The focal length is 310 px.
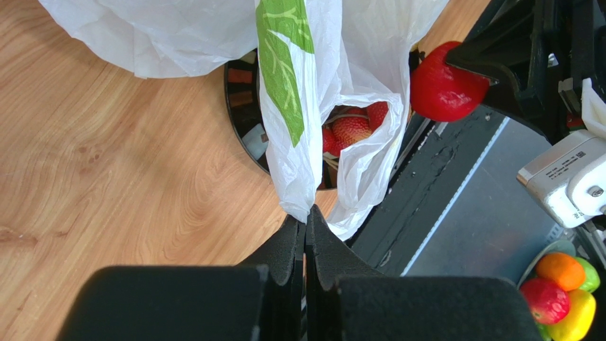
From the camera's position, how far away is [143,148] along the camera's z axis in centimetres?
27.7

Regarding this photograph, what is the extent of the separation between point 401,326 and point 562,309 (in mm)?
743

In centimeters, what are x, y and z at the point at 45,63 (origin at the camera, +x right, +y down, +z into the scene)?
(-19.9, -8.3, 23.1)

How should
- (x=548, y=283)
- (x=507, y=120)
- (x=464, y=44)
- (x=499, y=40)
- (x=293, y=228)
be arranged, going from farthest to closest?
(x=548, y=283), (x=507, y=120), (x=464, y=44), (x=499, y=40), (x=293, y=228)

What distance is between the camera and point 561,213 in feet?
0.533

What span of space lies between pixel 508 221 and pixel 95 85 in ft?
2.161

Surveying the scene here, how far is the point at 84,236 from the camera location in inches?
10.86

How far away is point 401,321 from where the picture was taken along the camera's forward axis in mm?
31

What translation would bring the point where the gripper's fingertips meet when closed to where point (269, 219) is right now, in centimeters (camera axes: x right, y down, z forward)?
(-4.3, 3.5, 20.5)

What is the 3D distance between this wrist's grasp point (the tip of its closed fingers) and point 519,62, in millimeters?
185

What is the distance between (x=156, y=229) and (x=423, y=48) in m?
0.371

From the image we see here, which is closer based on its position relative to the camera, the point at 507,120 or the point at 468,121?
the point at 468,121

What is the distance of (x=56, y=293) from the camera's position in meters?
0.279

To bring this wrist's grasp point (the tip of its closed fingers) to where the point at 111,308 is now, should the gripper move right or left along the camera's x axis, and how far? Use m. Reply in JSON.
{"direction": "left", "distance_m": 0.019}

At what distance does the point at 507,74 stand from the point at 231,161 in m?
0.246

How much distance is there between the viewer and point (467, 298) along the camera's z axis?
0.107 ft

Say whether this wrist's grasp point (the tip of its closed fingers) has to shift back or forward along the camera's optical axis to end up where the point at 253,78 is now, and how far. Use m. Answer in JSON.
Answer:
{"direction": "forward", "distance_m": 0.136}

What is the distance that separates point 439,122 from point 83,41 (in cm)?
40.3

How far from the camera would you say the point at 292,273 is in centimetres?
7.5

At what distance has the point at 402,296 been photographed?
0.107 ft

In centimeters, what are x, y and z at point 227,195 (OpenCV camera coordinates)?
(-8.4, 2.3, 32.4)

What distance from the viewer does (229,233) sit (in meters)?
0.337

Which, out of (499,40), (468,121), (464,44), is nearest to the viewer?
(499,40)

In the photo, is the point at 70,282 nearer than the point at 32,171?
No

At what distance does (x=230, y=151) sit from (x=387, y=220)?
0.244 metres

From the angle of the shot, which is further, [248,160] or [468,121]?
[468,121]

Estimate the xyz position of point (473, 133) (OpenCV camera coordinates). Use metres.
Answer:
(0.250, -0.060, 0.460)
